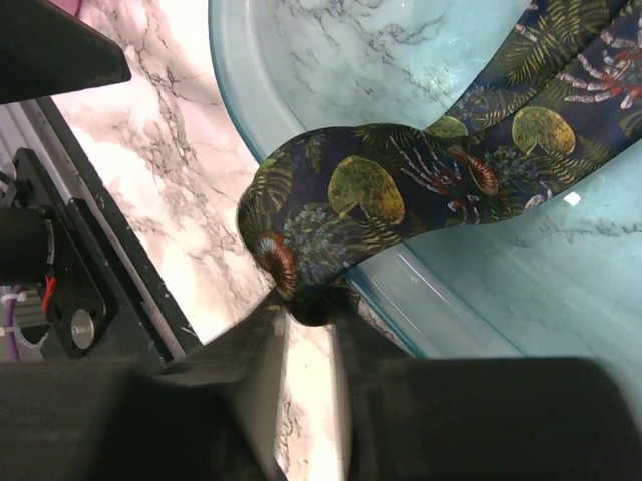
* **depth to the spot at pixel (57, 49):** 13.9 cm
* **the spot at pixel (255, 325) distance from the spot at pixel (249, 337):** 0.9 cm
* **closest to lens, the spot at pixel (304, 70) or the spot at pixel (249, 337):** The spot at pixel (249, 337)
* **spatial distance the spot at pixel (57, 49) to the spot at pixel (304, 70):** 11.1 cm
* **lens-to-spot at pixel (524, 137) distance:** 14.0 cm
